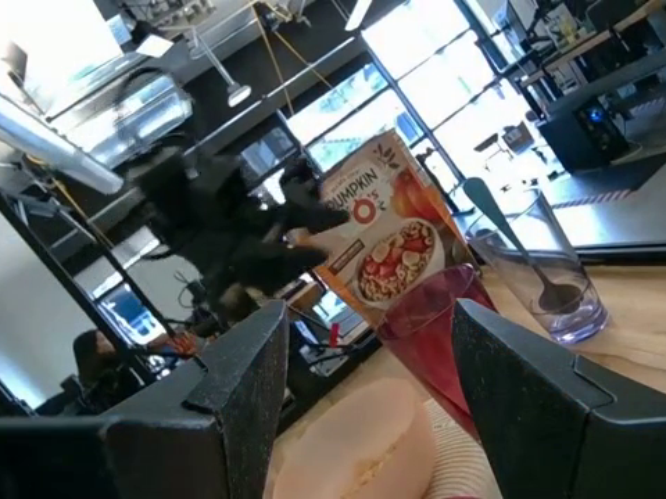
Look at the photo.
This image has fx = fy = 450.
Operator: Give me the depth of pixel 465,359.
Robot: about 97mm
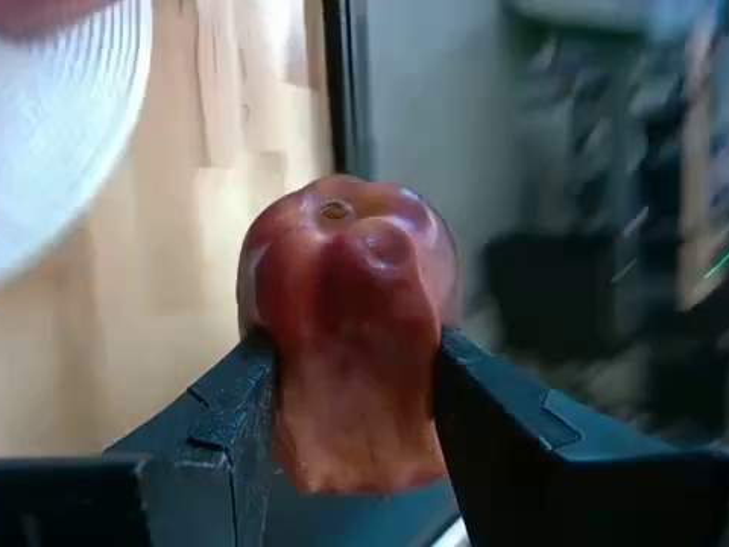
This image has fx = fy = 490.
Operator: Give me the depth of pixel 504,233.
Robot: about 2722mm
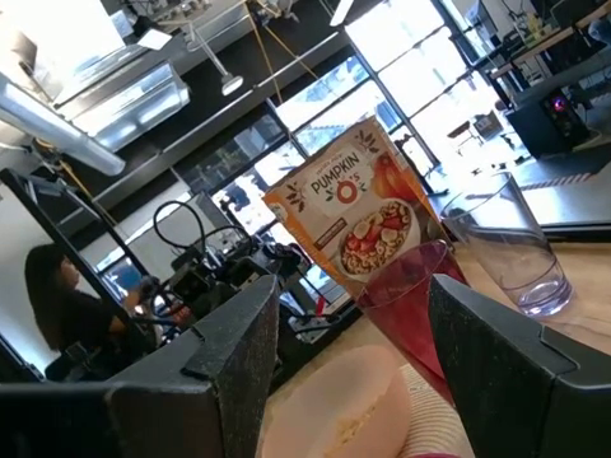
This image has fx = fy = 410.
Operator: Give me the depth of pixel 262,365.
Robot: about 89mm
